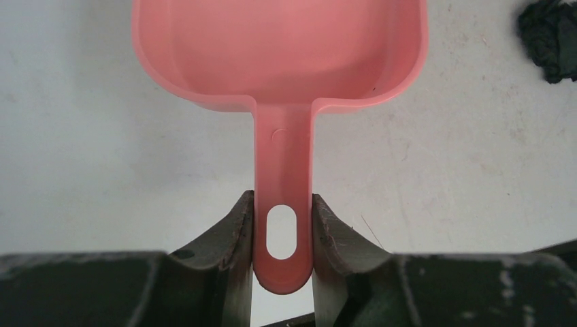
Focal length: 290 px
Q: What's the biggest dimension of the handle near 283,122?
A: Best guess, 7.7 centimetres.
